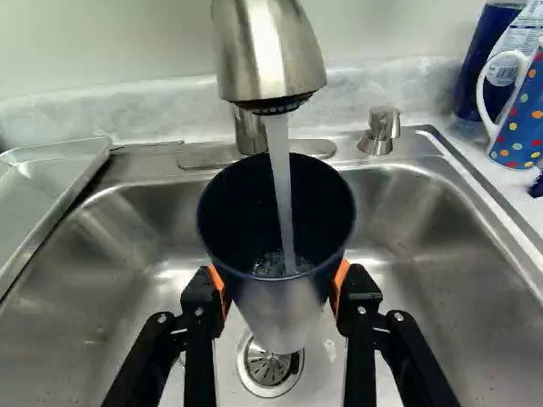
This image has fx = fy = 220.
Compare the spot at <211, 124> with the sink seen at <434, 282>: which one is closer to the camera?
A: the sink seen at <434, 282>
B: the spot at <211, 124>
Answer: A
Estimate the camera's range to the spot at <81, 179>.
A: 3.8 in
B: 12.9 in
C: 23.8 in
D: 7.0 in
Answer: B
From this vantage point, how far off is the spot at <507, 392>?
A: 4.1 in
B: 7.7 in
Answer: B
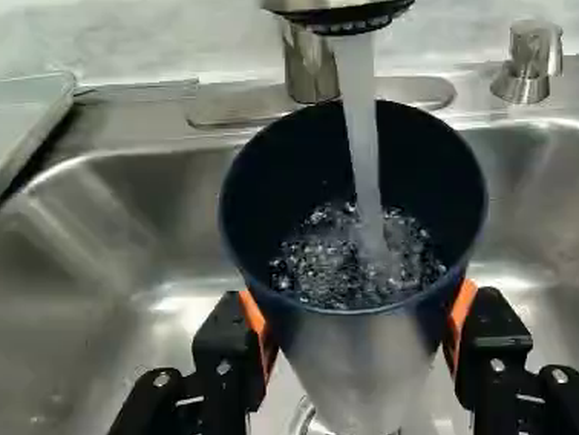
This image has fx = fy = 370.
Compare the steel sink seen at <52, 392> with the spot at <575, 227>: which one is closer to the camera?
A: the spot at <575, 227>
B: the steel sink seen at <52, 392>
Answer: A
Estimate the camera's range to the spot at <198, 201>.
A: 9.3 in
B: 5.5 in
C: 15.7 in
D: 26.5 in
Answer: C
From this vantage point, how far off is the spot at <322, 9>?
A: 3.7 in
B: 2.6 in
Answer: A
